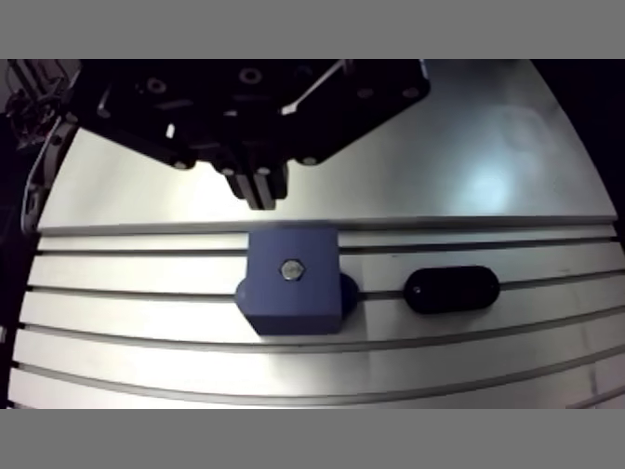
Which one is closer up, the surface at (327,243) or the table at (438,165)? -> The surface at (327,243)
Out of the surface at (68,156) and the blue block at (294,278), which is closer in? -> The blue block at (294,278)
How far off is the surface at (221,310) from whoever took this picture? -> 33.2 centimeters
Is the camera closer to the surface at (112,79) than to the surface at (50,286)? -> Yes
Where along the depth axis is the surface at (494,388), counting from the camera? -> 29.5 centimeters
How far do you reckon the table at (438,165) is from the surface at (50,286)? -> 49.8 centimeters
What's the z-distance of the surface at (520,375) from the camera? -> 30.4 centimeters
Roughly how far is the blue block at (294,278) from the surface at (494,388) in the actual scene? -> 22.3 centimeters
